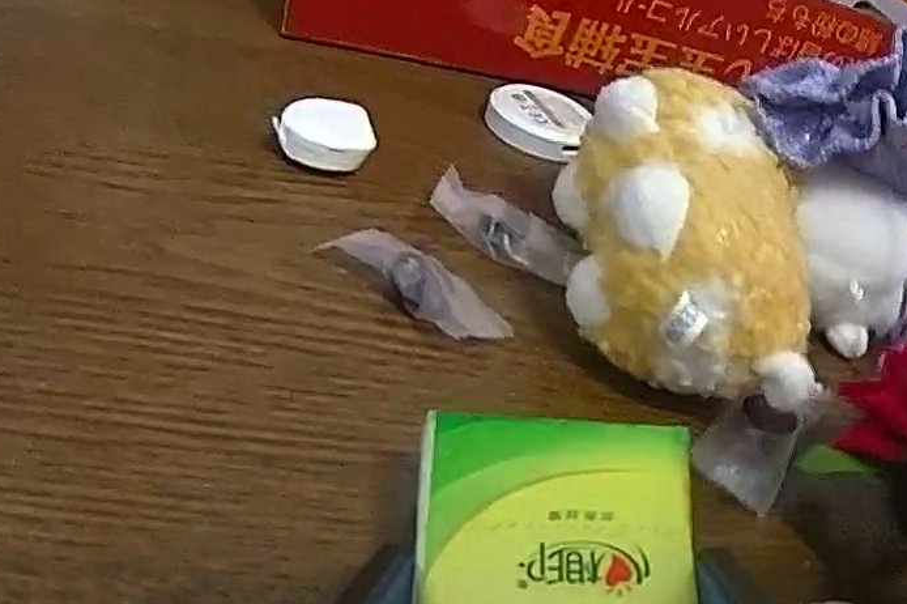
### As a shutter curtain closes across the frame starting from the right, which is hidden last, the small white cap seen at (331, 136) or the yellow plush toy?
the small white cap

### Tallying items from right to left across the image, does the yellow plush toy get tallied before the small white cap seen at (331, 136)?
yes

